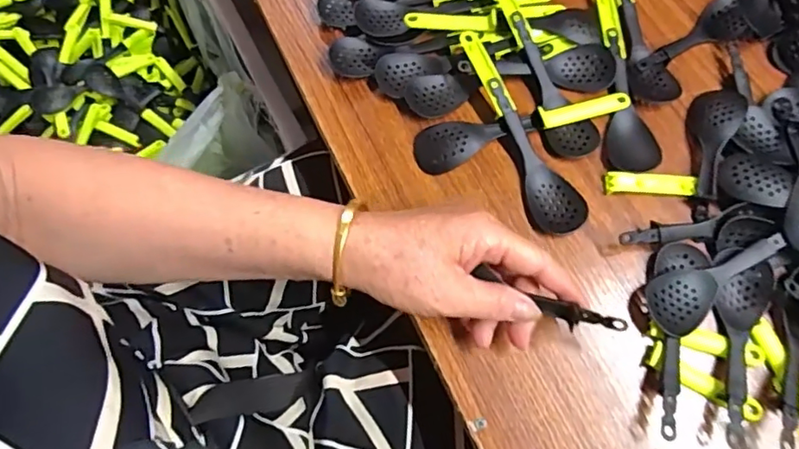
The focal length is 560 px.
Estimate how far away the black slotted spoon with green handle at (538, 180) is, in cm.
43.5
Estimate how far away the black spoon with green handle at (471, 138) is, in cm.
44.4
